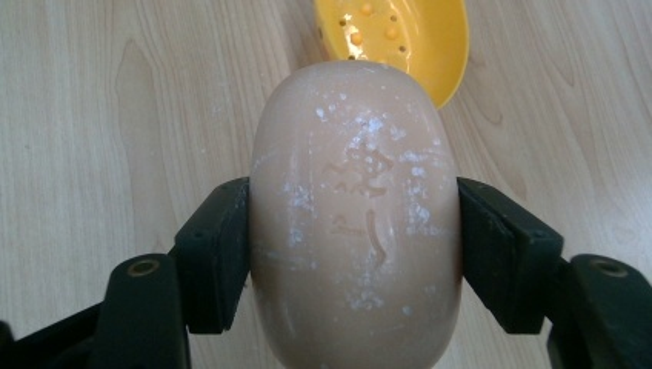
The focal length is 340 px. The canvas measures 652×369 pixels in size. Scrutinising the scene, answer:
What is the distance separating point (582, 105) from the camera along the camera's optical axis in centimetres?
22.7

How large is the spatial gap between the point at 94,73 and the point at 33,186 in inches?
2.95

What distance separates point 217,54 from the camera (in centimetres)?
21.1

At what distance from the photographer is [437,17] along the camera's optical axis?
179 millimetres

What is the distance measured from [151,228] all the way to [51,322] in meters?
0.068

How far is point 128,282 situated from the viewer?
6.0 centimetres

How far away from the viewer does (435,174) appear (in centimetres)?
8.2

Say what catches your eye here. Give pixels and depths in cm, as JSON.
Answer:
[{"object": "soap bar", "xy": [354, 214], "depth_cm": 7.5}, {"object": "yellow dish", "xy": [399, 39], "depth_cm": 18.5}]

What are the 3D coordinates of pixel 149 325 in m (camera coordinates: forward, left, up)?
(0.051, 0.027, -0.022)

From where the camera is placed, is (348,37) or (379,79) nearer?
(379,79)

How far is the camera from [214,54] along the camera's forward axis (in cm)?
21.1

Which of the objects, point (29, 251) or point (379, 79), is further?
point (29, 251)

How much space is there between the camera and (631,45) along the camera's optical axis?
24.0cm

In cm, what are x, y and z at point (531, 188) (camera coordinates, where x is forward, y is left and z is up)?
(21.3, -13.2, -0.3)

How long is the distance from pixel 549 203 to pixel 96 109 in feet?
0.937

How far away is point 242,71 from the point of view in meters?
0.210

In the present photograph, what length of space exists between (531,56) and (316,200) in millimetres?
231

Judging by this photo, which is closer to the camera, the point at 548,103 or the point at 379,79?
the point at 379,79
